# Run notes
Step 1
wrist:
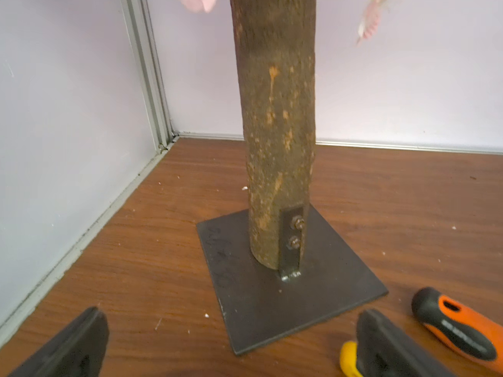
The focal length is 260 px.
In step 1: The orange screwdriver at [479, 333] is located 0.197 m from the end effector's fingertips.
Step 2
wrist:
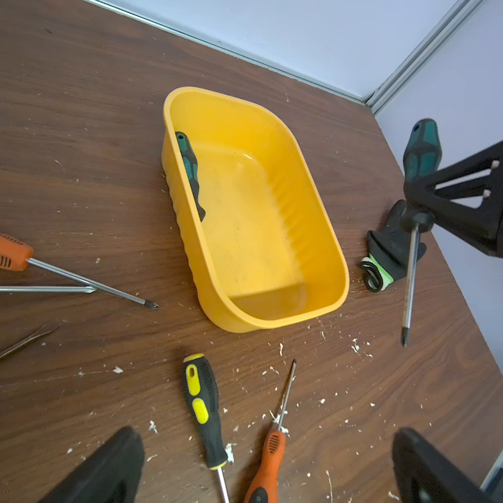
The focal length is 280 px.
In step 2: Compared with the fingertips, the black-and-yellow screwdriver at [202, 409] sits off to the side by 0.049 m left.
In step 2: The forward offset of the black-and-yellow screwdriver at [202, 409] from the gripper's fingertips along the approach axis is 0.092 m.
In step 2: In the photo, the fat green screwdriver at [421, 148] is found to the right of the gripper.
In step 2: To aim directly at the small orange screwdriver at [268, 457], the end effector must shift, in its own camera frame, down.
